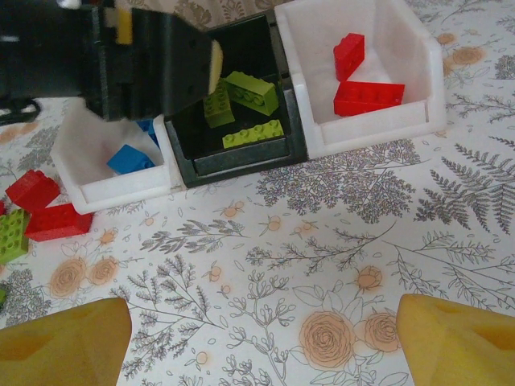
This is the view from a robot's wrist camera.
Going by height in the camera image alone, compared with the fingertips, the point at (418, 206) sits higher.
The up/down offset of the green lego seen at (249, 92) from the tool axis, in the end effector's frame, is 25mm up.
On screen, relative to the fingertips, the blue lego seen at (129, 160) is higher.
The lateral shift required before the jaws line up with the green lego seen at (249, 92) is 10mm to the left.
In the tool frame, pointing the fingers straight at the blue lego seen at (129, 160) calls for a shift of 139mm to the left and 40mm down.
